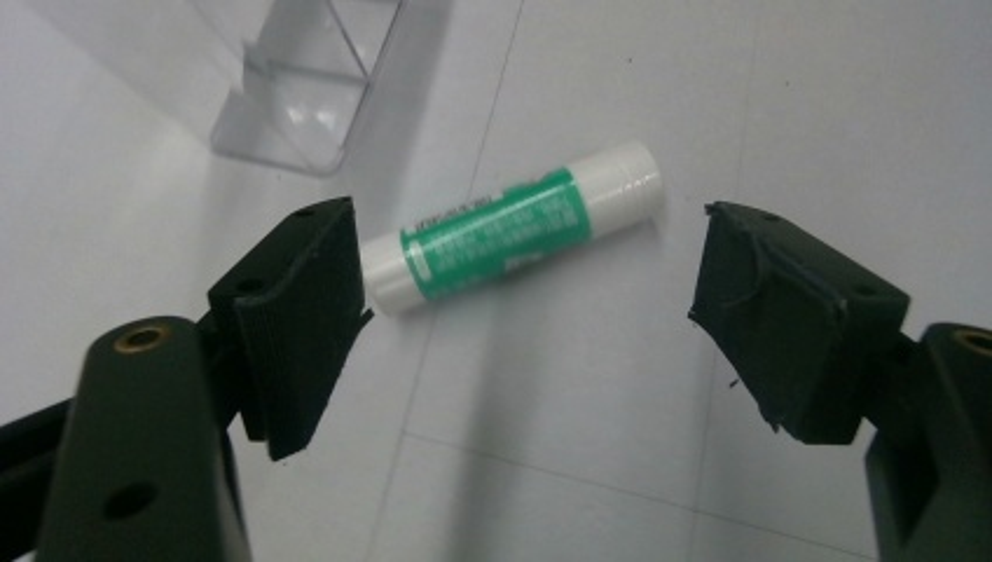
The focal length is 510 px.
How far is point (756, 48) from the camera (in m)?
0.188
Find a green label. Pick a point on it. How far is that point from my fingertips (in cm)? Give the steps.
Where the fingertips would meet: at (518, 259), depth ≈ 10.8 cm
Green label: at (511, 223), depth ≈ 15.4 cm
Ahead = object depth - fingertip depth = 15.4 - 10.8 = 4.6 cm
Right of the fingertips ≈ 0.0 cm
Down from the fingertips ≈ -1.3 cm
Straight-line distance = √(ahead² + right² + down²) = √(4.6² + 0.0² + (-1.3)²) = 4.8 cm
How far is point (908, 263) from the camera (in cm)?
16.0
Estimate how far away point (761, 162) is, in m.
0.175
